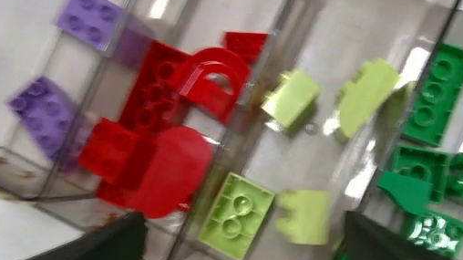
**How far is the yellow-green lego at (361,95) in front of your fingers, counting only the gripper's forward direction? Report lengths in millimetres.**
Around 88 mm forward.

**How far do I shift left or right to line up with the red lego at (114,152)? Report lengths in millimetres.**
My estimate is 74 mm to the left.

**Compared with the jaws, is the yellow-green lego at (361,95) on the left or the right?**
It's right for the yellow-green lego at (361,95).

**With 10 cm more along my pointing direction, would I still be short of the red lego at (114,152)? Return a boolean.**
False

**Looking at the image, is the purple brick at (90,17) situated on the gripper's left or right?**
My answer: left.

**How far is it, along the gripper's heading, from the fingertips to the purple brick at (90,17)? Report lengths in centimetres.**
That'd be 14.9 cm.

